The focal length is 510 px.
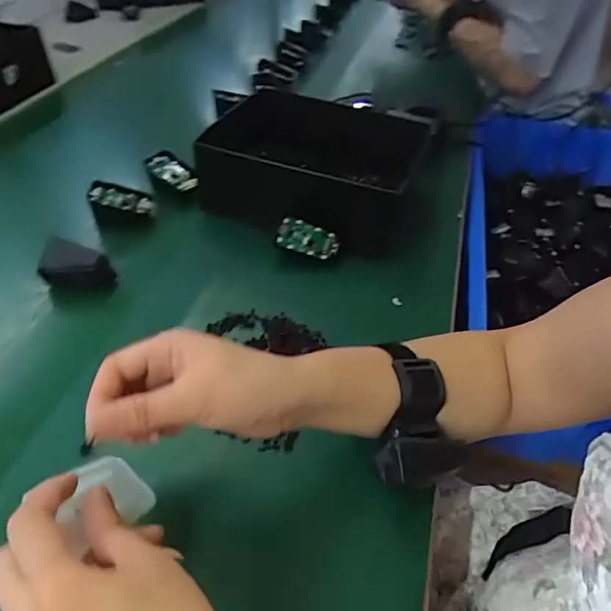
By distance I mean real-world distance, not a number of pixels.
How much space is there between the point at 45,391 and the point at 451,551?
39.7 centimetres

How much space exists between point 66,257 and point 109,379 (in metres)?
0.237

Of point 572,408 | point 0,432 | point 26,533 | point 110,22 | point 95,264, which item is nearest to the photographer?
point 26,533

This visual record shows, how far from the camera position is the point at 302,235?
0.528 m

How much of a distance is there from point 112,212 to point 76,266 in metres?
0.109

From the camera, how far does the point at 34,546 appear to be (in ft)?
0.700

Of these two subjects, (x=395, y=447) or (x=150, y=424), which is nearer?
(x=150, y=424)

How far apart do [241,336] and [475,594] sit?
29.7cm

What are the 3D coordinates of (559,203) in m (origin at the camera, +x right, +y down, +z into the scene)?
(0.423, -0.170, 0.840)

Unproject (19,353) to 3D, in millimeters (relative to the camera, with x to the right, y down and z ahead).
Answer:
(-259, 44, 459)

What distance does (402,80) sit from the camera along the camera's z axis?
96.1 cm

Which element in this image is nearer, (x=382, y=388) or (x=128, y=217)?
(x=382, y=388)

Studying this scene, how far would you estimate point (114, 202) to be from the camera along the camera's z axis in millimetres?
565

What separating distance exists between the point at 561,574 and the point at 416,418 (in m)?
0.142

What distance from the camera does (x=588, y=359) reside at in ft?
1.136

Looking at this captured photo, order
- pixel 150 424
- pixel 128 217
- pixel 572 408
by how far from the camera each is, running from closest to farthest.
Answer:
pixel 150 424
pixel 572 408
pixel 128 217

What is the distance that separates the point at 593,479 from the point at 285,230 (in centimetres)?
36.0

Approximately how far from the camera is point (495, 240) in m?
0.784

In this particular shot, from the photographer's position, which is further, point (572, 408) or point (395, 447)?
point (572, 408)

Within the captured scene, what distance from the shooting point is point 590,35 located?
767 mm

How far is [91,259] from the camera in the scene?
1.545 ft

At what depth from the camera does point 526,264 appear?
751 mm

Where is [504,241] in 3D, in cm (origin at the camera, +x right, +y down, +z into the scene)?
(30.9, -9.9, 78.3)
